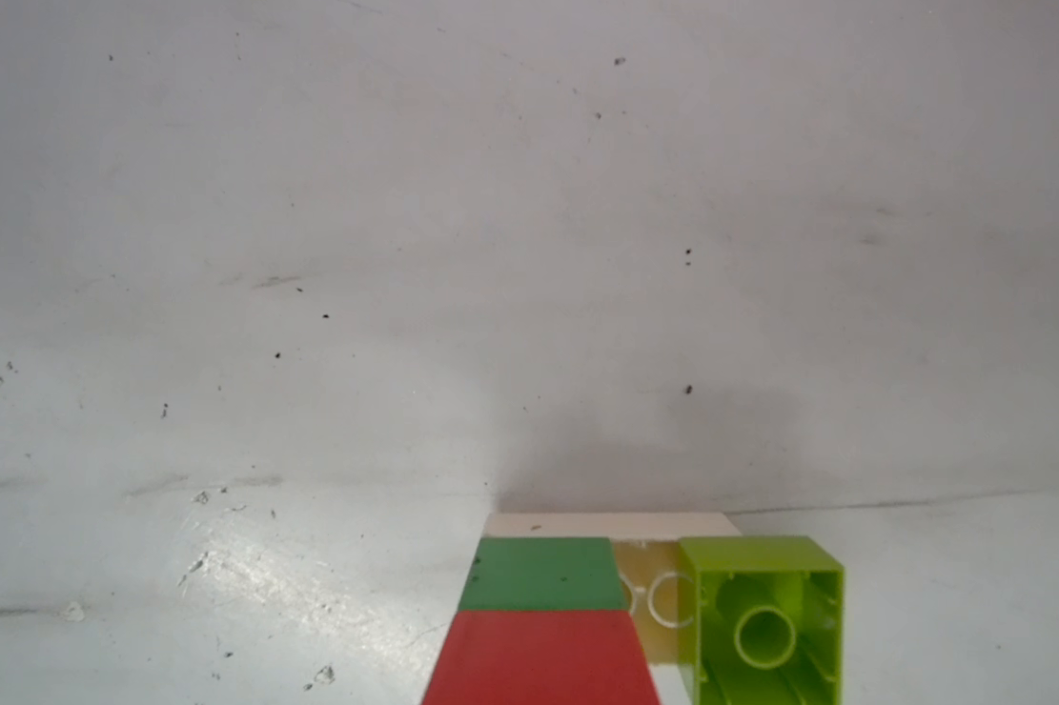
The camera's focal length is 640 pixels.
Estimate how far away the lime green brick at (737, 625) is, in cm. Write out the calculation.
True size ≈ 3.4 cm
Endpoints: (680, 625), (841, 625)
Size in pixels = 841 - 680 = 161 px
Distance from the camera = focal length · true size / size in pixels = 640 · 3.4 / 161 = 13.5 cm
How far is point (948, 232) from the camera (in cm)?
17.0
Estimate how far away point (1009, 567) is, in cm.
17.7
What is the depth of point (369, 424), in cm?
17.8
